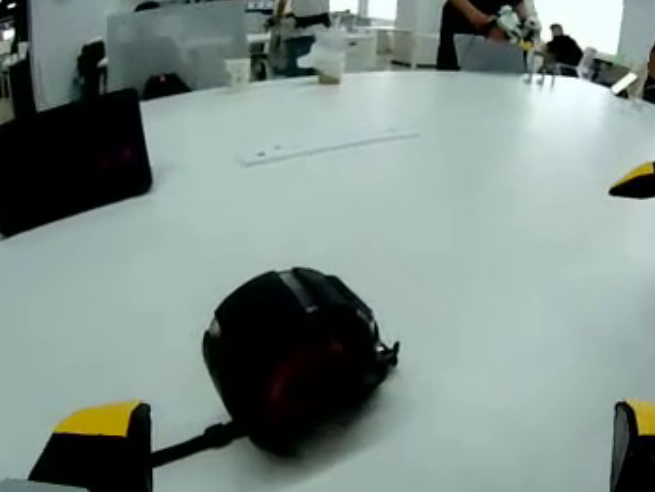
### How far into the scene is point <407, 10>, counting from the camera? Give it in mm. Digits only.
5473

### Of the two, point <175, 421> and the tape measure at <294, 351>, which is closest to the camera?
tape measure at <294, 351>

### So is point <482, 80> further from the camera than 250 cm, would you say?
No.

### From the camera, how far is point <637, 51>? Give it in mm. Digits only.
3650

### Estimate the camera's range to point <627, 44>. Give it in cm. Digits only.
373.5

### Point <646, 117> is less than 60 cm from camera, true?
No.

